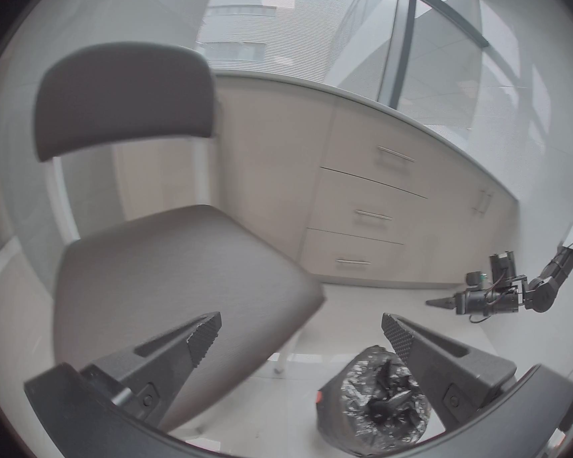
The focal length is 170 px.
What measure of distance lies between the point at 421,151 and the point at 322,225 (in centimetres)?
44.8

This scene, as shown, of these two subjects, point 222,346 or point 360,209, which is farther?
point 360,209

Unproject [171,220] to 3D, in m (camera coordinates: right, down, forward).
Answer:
(-0.236, -0.018, 0.317)

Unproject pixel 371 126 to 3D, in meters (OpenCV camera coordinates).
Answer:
(0.256, -0.315, 0.445)

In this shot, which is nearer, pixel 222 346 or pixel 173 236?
pixel 222 346

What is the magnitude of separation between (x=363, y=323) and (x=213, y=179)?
840 mm

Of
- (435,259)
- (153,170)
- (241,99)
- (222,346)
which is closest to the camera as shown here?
(222,346)

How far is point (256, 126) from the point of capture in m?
0.46

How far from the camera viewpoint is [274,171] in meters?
0.53

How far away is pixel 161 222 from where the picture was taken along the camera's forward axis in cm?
30.4

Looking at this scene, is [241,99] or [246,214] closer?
[241,99]

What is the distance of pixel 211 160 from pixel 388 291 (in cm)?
107.0

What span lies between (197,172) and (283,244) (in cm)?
40.0

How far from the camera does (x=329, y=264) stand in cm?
72.0

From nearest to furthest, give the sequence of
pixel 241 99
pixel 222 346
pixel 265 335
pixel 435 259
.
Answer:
pixel 222 346 < pixel 265 335 < pixel 241 99 < pixel 435 259

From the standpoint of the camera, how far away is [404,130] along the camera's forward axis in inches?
17.23

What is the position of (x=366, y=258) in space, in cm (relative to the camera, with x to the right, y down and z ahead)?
(34.8, 12.9, 70.3)

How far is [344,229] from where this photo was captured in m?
0.63

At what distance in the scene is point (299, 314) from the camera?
198 millimetres

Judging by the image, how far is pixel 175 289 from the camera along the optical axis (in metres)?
0.19

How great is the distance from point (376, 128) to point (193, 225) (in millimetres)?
563

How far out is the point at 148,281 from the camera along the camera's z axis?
0.19 metres

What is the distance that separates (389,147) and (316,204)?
1.020 feet
